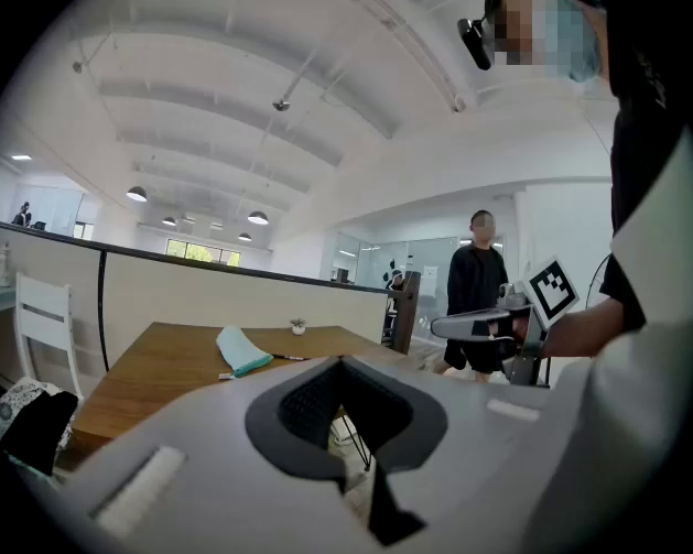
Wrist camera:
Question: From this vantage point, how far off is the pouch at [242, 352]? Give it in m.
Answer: ~0.42 meters

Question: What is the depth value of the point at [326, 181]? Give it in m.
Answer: ~3.80 meters

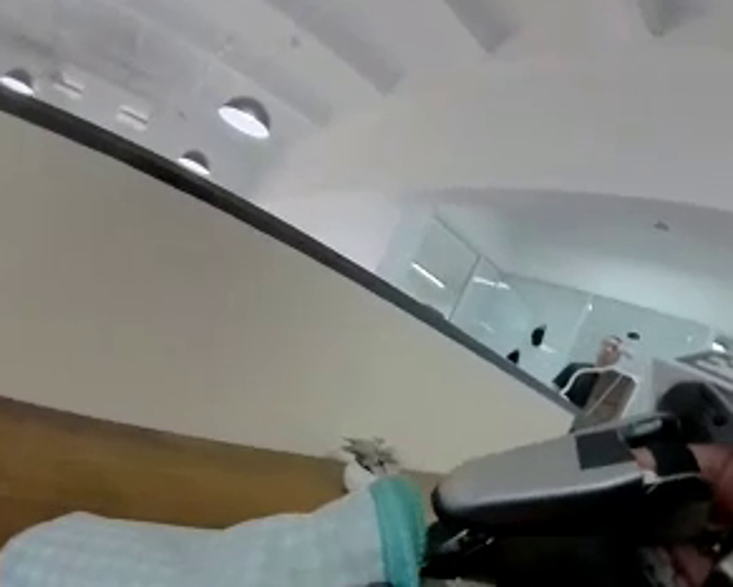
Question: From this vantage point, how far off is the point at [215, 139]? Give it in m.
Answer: ~5.19 meters

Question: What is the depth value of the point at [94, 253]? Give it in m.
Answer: ~0.34 meters

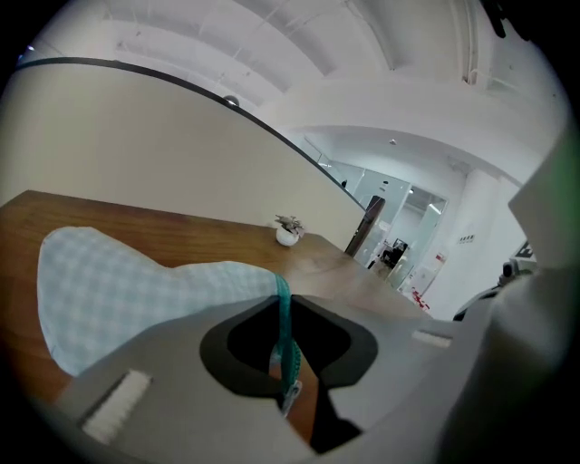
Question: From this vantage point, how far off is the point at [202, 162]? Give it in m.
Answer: ~0.24 meters

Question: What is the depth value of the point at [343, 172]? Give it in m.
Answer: ~3.79 meters

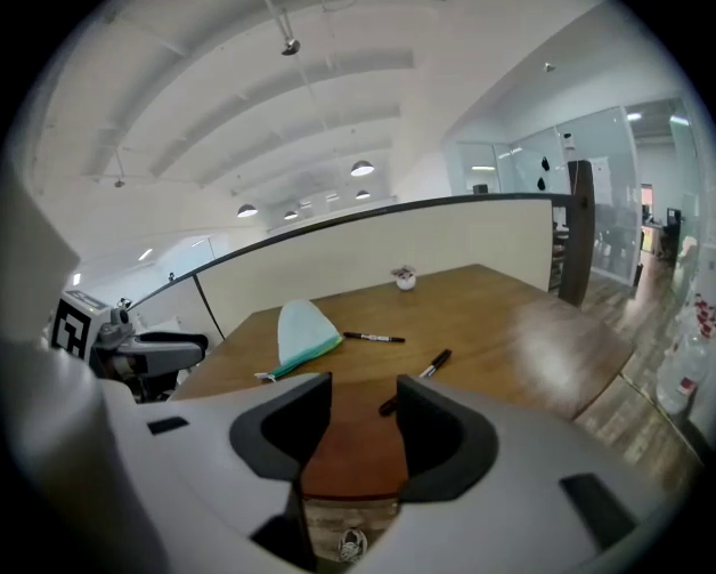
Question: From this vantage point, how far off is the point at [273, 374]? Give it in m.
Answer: ~0.30 meters

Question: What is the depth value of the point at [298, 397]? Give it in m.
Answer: ~0.07 meters

